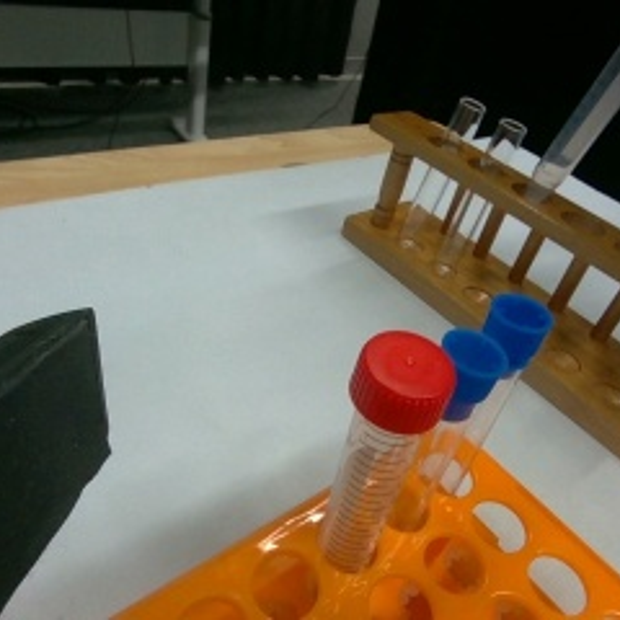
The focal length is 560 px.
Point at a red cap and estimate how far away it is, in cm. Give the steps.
Pixel: (404, 375)
Endpoints: (357, 360), (445, 404)
Size in the image = sqrt((445 - 357)^2 + (404 - 360)^2) = 98 px
Physical size ≈ 2.0 cm
Distance from the camera = focal length * physical size / size in the image = 560 * 2.0 / 98 = 11.4 cm
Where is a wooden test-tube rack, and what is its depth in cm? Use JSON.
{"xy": [590, 375], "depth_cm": 29.6}
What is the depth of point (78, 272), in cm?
30.2
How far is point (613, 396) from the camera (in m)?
0.29
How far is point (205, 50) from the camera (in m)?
1.67
